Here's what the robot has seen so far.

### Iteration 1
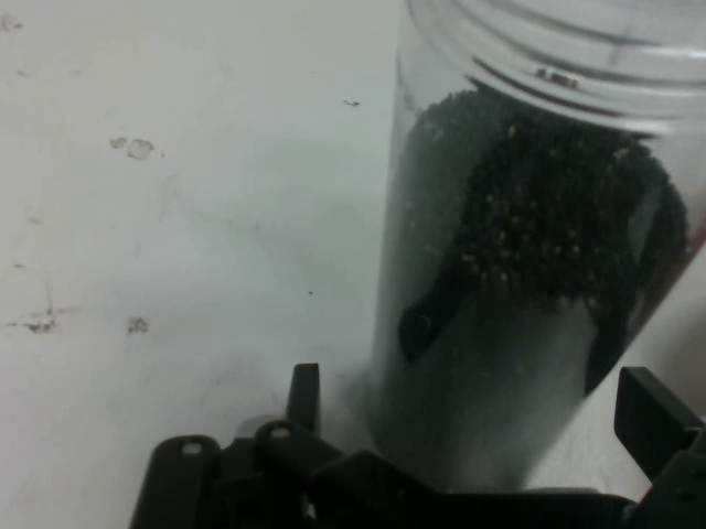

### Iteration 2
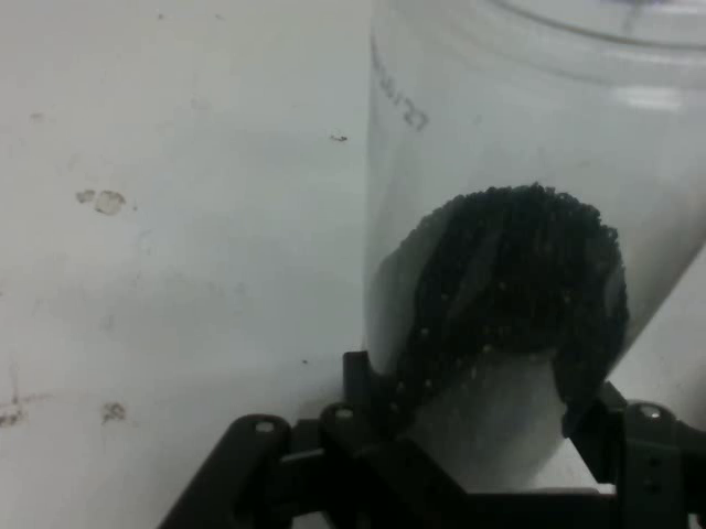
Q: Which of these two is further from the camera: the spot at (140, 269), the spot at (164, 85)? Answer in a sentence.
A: Depth comparison of the spot at (140, 269) and the spot at (164, 85): the farther is the spot at (164, 85).
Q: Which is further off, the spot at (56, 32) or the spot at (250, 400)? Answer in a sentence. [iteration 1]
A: Between the spot at (56, 32) and the spot at (250, 400), the one lying at greater depth is the spot at (56, 32).
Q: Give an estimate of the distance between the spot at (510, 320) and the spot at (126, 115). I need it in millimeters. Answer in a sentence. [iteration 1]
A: Going straight from the spot at (510, 320) to the spot at (126, 115) covers 246 millimetres.
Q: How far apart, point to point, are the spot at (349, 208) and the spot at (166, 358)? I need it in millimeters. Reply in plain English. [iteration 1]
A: Straight-line distance, the spot at (349, 208) to the spot at (166, 358): 99 millimetres.
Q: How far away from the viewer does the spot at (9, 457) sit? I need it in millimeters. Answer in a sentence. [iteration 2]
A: The depth at the spot at (9, 457) is 217 millimetres.
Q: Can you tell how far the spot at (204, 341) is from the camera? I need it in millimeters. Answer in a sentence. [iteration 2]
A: The spot at (204, 341) is at a depth of 242 millimetres.
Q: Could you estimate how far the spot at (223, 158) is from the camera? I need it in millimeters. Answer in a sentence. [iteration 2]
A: The spot at (223, 158) appears at a camera distance of 294 millimetres.
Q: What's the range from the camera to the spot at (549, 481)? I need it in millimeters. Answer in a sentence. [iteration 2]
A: The depth of the spot at (549, 481) is 213 millimetres.
